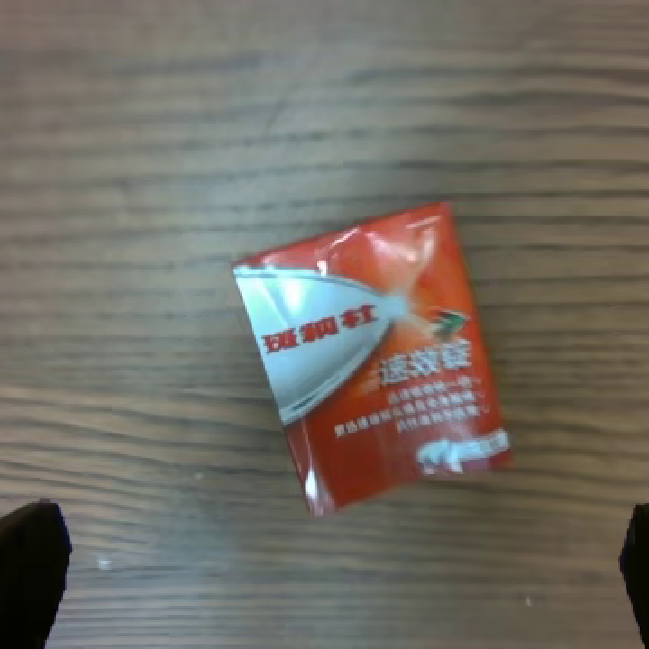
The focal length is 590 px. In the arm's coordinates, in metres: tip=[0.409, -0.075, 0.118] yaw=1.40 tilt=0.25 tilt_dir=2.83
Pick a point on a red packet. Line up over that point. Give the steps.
Red packet: pixel (356, 296)
Going straight down, the gripper lands at: (327, 378)
Error right in the picture ≈ 0.009 m
Error up in the picture ≈ 0.027 m
Picture right, in the arm's axes = (cos(yaw), sin(yaw)) = (cos(1.40), sin(1.40)) = (0.170, 0.985)
Picture up, in the arm's axes = (-sin(yaw), cos(yaw)) = (-0.985, 0.170)
Move = error right × picture right + error up × picture up = 0.009 × (0.170, 0.985) + 0.027 × (-0.985, 0.170) = (-0.025, 0.013) m
Goal = tip + move = (0.409, -0.075) + (-0.025, 0.013) = (0.384, -0.062) m
Length of the move = √((-0.025)² + 0.013²) = 0.028 m
Lined up already (within 0.02 m)? 0.028 ≥ 0.02, so no
